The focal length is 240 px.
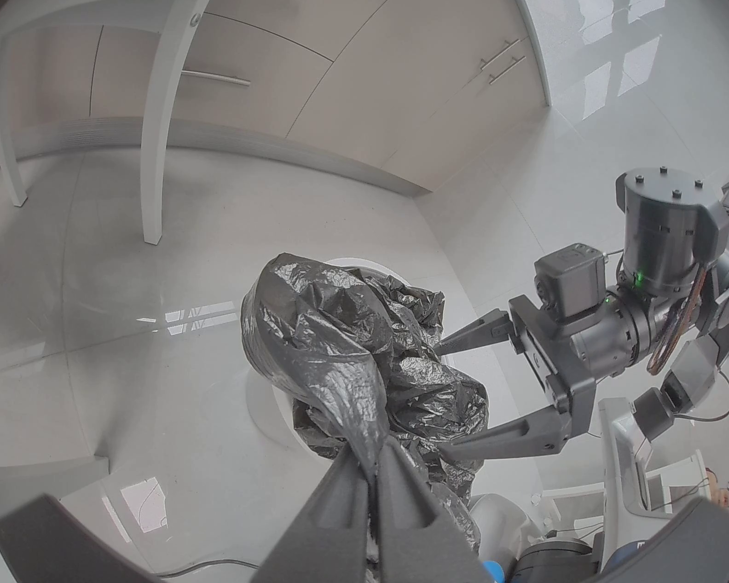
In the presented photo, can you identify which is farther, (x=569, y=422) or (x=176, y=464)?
(x=176, y=464)

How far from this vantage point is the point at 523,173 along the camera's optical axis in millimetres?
831

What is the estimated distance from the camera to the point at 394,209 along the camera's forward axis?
39.62 inches

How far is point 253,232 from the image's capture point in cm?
49.5

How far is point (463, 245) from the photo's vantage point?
1060 millimetres

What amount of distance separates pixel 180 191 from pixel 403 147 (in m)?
0.680

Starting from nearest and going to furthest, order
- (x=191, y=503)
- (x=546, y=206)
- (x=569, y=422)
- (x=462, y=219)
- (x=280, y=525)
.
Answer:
1. (x=569, y=422)
2. (x=191, y=503)
3. (x=280, y=525)
4. (x=546, y=206)
5. (x=462, y=219)

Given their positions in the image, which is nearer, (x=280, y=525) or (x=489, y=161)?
(x=280, y=525)

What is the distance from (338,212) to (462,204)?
0.628 meters

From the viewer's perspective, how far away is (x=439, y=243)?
3.751 ft

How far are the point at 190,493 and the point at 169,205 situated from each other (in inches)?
19.81

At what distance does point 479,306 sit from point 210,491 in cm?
112.5

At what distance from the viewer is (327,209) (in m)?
0.701

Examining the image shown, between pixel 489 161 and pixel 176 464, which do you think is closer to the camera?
pixel 176 464

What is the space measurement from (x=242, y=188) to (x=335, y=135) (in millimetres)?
294

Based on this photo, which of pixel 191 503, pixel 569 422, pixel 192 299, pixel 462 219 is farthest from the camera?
pixel 462 219

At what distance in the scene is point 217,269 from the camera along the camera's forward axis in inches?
15.89

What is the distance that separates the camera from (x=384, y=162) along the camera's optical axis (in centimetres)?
79.6

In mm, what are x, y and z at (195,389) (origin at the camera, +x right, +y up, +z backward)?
(-253, -139, -291)

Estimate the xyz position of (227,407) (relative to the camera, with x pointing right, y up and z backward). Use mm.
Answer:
(-211, -172, -307)

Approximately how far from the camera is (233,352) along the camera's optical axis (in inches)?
14.02

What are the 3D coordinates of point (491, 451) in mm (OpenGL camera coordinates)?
(70, -87, -104)

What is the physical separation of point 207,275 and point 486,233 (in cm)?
104.0
